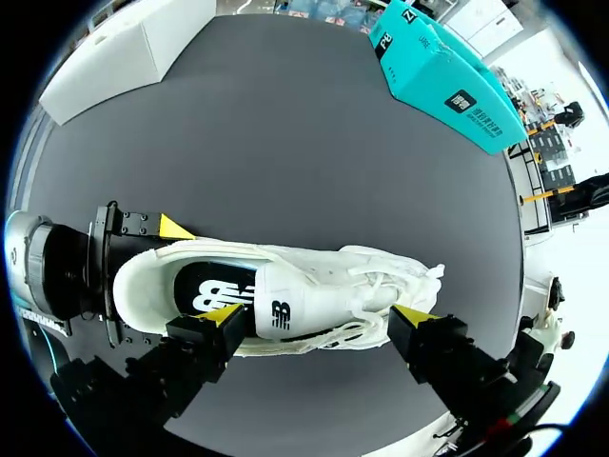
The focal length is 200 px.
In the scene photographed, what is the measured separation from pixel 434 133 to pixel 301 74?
269 mm

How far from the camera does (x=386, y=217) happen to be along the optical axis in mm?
247

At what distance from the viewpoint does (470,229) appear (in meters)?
0.306

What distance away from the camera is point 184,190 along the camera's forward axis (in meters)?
0.181

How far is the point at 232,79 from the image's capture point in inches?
8.20

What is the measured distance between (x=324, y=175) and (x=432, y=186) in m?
0.187

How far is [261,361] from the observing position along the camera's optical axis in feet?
0.604

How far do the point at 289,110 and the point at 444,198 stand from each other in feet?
0.922

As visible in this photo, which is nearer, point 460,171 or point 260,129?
point 260,129

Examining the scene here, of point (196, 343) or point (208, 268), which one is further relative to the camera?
point (208, 268)

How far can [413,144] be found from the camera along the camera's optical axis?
28.2 cm

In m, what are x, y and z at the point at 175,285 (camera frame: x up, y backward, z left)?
(-0.042, -0.132, 0.119)

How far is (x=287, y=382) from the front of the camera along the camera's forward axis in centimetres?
18.8

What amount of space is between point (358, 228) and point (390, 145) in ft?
0.474

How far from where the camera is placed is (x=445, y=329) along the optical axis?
6.3cm

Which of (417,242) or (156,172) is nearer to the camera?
(156,172)

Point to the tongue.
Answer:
[286, 308]

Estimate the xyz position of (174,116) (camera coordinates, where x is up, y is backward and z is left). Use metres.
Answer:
(0.158, -0.181, 0.192)
